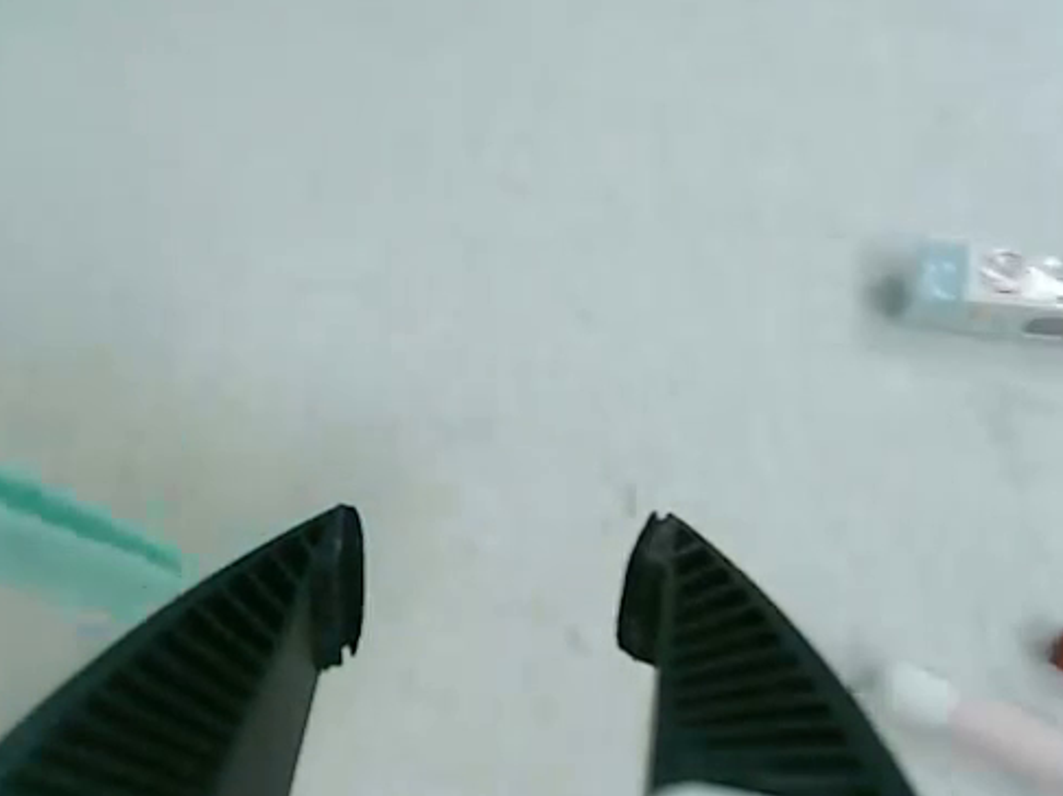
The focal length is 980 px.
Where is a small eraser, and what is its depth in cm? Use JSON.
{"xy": [1000, 283], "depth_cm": 21.3}
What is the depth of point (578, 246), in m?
0.250
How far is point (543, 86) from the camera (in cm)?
26.7
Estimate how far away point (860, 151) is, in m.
0.246
